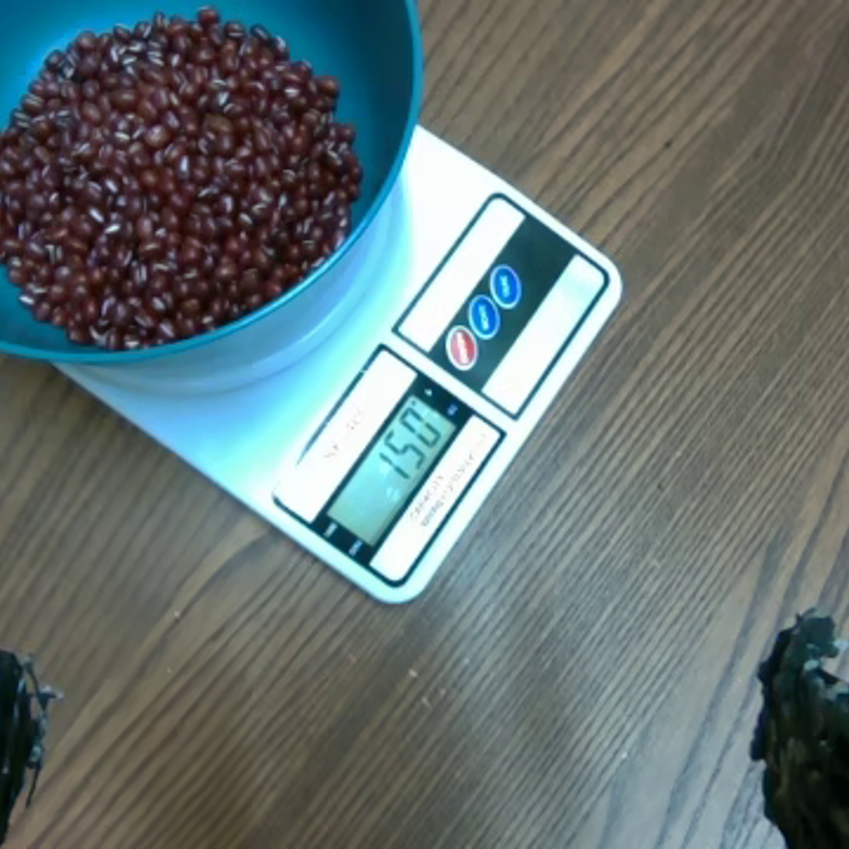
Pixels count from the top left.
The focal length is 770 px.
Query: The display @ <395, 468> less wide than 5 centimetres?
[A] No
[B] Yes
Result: [B] Yes
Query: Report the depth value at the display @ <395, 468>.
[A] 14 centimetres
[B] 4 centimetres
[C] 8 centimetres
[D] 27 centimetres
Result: [D] 27 centimetres
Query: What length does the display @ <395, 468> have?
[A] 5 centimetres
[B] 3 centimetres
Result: [A] 5 centimetres
